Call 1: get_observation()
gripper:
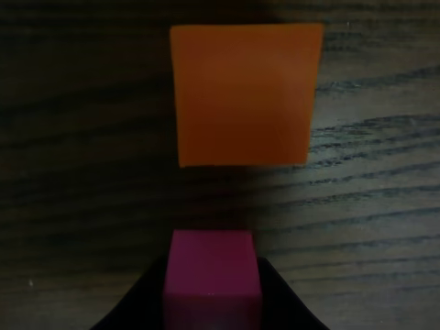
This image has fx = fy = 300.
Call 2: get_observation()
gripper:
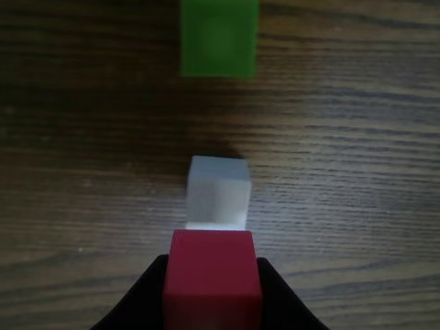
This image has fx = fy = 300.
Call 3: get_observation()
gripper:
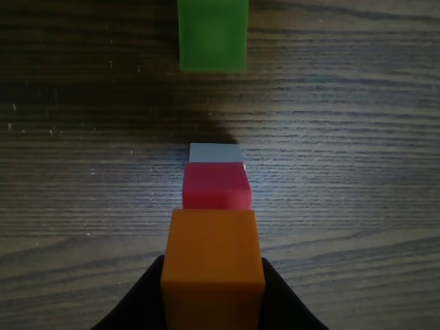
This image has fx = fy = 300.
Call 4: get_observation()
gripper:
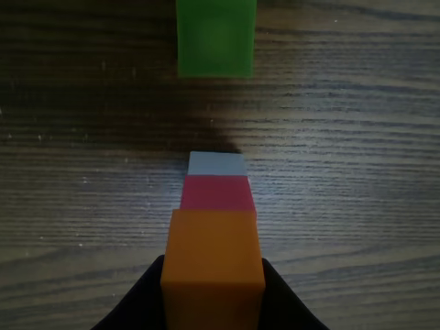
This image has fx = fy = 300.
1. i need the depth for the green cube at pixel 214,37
The camera depth at the green cube at pixel 214,37 is 10.2 centimetres.
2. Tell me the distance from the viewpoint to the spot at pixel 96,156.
The camera is separated from the spot at pixel 96,156 by 14.1 centimetres.
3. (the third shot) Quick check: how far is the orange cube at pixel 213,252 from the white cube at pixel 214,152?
Between the orange cube at pixel 213,252 and the white cube at pixel 214,152, the distance is 7.0 centimetres.
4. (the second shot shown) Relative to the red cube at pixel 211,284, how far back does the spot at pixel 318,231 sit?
Along the optical axis, the spot at pixel 318,231 is offset behind the red cube at pixel 211,284 by 8.3 centimetres.
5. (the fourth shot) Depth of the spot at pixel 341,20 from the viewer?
The spot at pixel 341,20 is at a depth of 12.3 centimetres.
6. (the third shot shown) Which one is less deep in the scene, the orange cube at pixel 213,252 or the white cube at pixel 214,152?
Between the orange cube at pixel 213,252 and the white cube at pixel 214,152, the one more in the foreground is the orange cube.
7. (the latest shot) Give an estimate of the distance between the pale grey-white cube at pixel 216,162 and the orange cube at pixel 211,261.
The actual distance between the pale grey-white cube at pixel 216,162 and the orange cube at pixel 211,261 is close to 6.0 centimetres.
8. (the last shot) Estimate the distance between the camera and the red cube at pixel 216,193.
Seen from the camera, the red cube at pixel 216,193 lies at a depth of 11.2 centimetres.
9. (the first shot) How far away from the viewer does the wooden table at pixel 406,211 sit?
By my estimate, the wooden table at pixel 406,211 is 9.6 centimetres from the camera.
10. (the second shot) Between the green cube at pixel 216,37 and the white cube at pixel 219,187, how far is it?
Measured in 3D, the distance from the white cube at pixel 219,187 to the green cube at pixel 216,37 is 5.7 centimetres.
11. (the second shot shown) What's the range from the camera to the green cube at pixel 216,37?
The z-distance from the camera to the green cube at pixel 216,37 is 10.4 centimetres.
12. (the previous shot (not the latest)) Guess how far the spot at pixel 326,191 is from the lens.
Measured from the camera, the spot at pixel 326,191 is 17.2 centimetres away.
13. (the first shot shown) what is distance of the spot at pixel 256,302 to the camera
The camera's distance to the spot at pixel 256,302 comes out to 7.4 centimetres.
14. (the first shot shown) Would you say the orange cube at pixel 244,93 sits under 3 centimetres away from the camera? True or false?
false
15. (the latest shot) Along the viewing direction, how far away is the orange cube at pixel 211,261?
Looking through the camera, the orange cube at pixel 211,261 is about 8.0 centimetres away.
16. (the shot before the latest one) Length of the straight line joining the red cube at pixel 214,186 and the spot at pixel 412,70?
The actual distance between the red cube at pixel 214,186 and the spot at pixel 412,70 is close to 11.5 centimetres.
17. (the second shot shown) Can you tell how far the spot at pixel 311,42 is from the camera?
By my estimate, the spot at pixel 311,42 is 12.7 centimetres from the camera.
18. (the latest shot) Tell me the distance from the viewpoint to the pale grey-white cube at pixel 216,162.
The camera sees the pale grey-white cube at pixel 216,162 at a depth of 13.4 centimetres.
